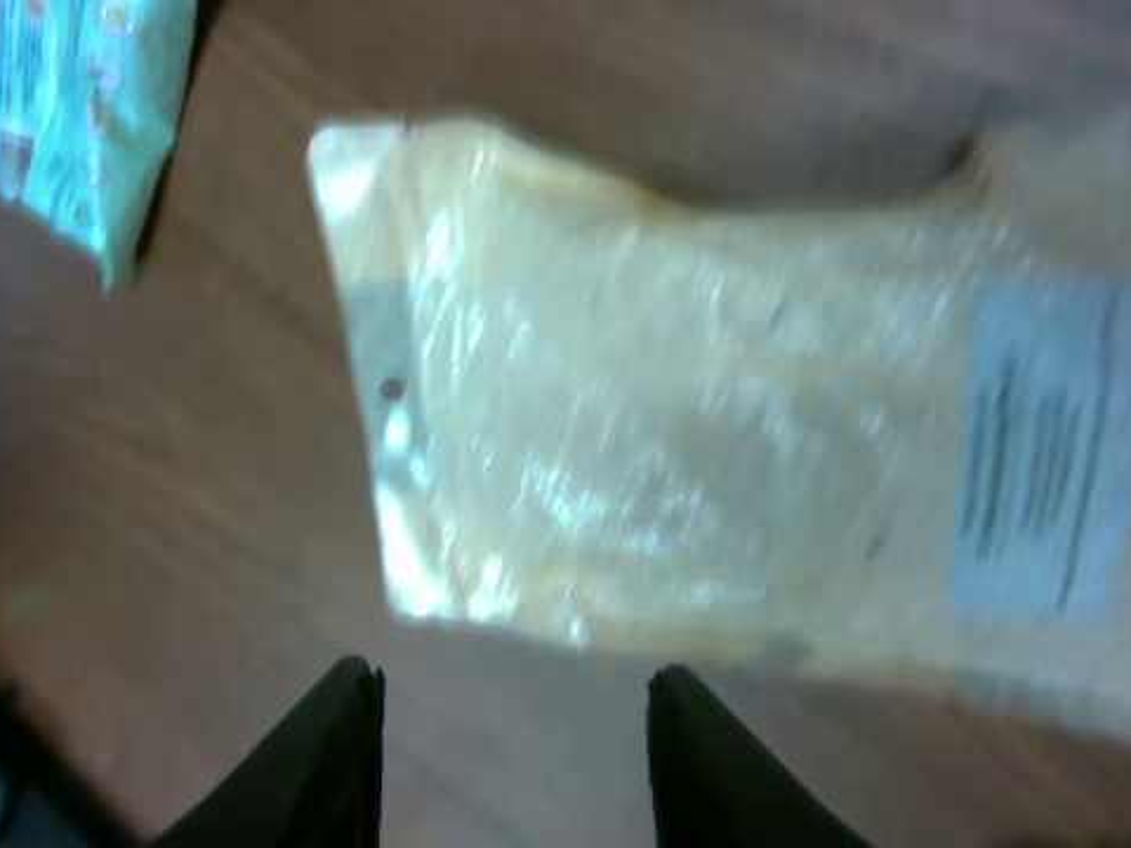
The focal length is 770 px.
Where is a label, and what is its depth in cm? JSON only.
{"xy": [1066, 363], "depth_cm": 18.2}
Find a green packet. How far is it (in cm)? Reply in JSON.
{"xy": [93, 55], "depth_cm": 25.2}
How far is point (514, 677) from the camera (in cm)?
26.8
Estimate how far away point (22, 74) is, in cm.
27.2
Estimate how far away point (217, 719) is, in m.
0.342
